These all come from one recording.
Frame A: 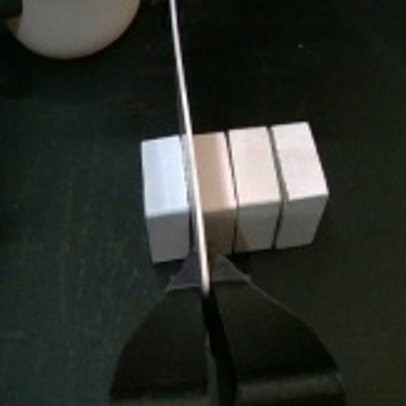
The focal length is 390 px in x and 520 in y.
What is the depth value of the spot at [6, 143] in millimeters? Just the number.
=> 222
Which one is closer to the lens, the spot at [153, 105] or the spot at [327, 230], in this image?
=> spot at [327, 230]
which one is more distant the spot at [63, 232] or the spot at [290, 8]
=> spot at [290, 8]
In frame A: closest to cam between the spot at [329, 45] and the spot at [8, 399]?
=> spot at [8, 399]
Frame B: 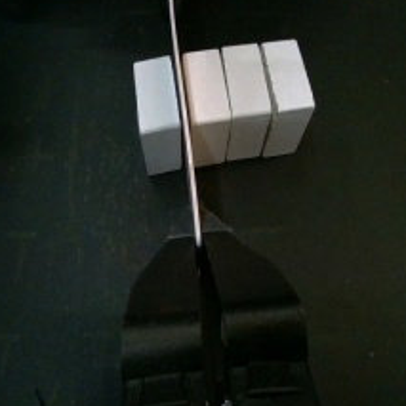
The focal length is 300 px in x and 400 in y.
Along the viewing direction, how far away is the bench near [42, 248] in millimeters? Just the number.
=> 144
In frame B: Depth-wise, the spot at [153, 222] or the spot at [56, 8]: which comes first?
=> spot at [153, 222]
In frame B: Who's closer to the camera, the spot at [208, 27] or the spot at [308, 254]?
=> spot at [308, 254]
